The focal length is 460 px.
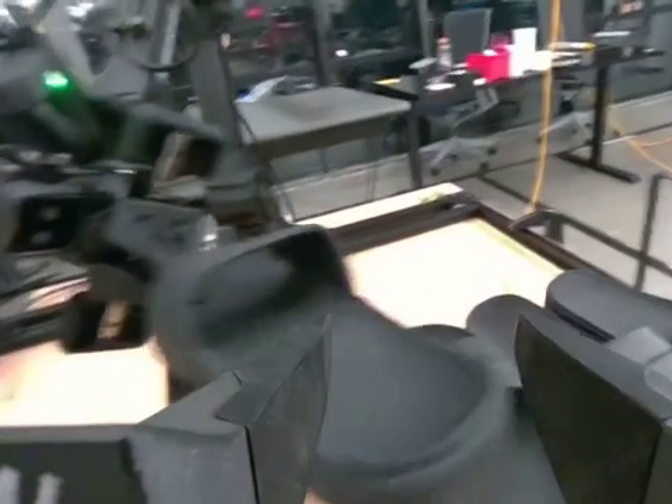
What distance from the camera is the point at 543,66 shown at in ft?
8.195

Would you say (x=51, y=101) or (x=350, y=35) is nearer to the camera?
(x=51, y=101)

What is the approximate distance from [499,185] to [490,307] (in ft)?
9.810

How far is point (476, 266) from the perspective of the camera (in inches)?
24.50

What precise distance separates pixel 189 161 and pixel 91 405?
1.126 ft

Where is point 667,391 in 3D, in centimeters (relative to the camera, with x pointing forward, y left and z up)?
(6.1, -4.9, -2.1)

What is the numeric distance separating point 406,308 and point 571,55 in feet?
9.415

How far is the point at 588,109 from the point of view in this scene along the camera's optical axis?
12.026ft

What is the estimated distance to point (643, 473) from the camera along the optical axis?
0.187 ft

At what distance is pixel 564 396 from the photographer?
0.077 m

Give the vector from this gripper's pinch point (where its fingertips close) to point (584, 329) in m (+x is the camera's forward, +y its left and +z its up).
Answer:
(0.262, -0.192, -0.049)

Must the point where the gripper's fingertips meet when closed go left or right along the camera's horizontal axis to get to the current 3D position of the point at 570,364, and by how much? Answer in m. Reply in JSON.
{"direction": "right", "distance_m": 0.018}

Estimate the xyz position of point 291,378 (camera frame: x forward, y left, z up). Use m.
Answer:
(0.074, 0.007, -0.021)

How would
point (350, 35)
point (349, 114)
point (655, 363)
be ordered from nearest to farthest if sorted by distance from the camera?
point (655, 363) < point (349, 114) < point (350, 35)

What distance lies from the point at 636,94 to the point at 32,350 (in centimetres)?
532.9

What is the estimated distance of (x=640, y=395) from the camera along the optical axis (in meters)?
0.060

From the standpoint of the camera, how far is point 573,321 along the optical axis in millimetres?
377

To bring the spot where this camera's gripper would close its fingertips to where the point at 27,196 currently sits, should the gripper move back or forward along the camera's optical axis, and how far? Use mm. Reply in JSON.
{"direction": "forward", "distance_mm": 167}

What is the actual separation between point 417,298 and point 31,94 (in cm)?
43.7

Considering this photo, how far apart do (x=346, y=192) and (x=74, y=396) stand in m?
2.926

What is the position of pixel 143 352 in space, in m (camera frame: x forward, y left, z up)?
(0.587, 0.236, -0.124)

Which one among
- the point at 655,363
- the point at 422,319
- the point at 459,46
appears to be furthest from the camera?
the point at 459,46

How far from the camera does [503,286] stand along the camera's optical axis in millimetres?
570

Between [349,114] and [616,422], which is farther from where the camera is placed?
[349,114]

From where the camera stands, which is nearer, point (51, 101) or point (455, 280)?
point (51, 101)

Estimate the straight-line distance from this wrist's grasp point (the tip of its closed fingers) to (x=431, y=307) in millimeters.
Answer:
466

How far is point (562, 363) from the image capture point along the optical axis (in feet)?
0.254
